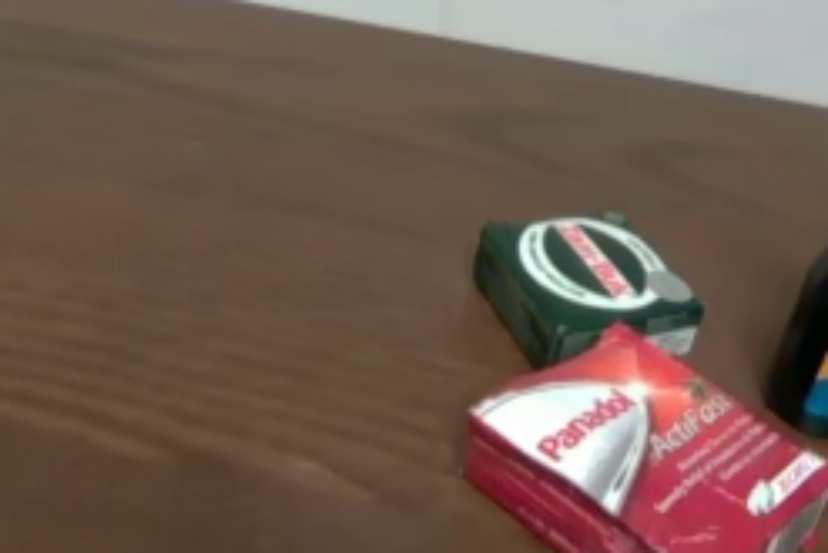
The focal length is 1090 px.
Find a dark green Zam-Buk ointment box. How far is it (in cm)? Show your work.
Location: (578, 279)
Endpoints: (488, 296), (686, 284)
Apparent size = √((686 − 488)² + (296 − 284)²) = 198 px
True size ≈ 7.2 cm
Distance = focal length × true size ÷ apparent size = 1090 × 7.2 ÷ 198 = 39.6 cm
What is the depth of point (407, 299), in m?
0.407
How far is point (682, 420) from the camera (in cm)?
31.8
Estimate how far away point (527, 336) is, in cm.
38.5
